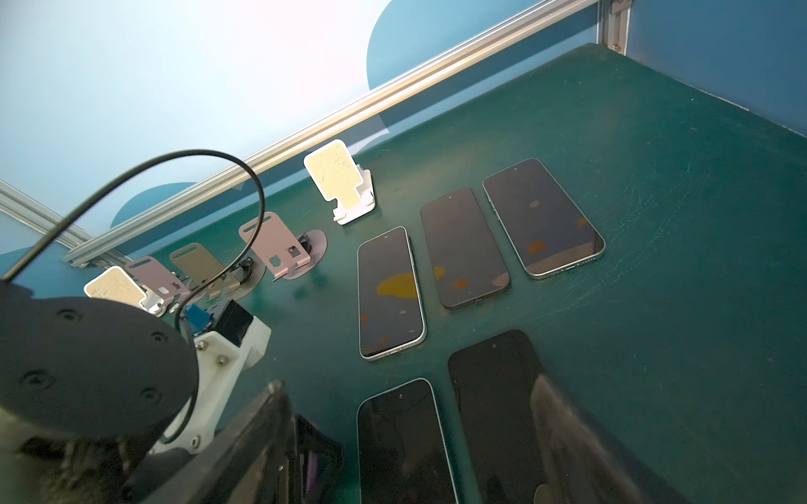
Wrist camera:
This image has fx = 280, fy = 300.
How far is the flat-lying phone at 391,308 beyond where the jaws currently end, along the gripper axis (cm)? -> 17.5 cm
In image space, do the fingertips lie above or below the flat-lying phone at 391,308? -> below
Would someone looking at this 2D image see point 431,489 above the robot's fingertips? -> no
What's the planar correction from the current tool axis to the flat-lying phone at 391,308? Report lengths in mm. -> 13 mm to the left, 118 mm down
